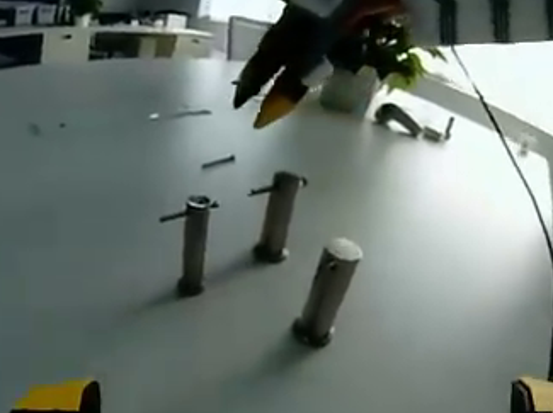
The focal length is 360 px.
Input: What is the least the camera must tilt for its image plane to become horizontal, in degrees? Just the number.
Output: 62
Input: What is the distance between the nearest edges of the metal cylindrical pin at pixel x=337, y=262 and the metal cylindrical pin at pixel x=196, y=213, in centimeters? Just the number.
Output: 6.1
